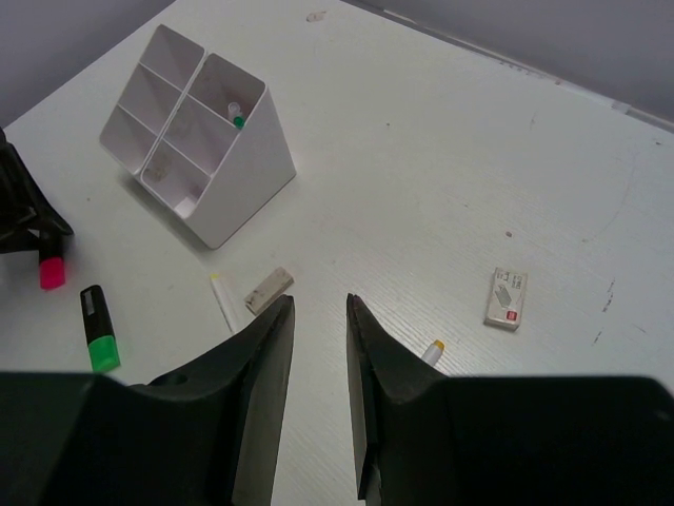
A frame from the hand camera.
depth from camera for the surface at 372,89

about 561 millimetres

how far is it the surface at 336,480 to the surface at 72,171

about 539 millimetres

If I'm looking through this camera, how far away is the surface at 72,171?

about 578 millimetres

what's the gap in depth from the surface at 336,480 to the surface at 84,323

about 96 millimetres

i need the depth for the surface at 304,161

about 520 millimetres

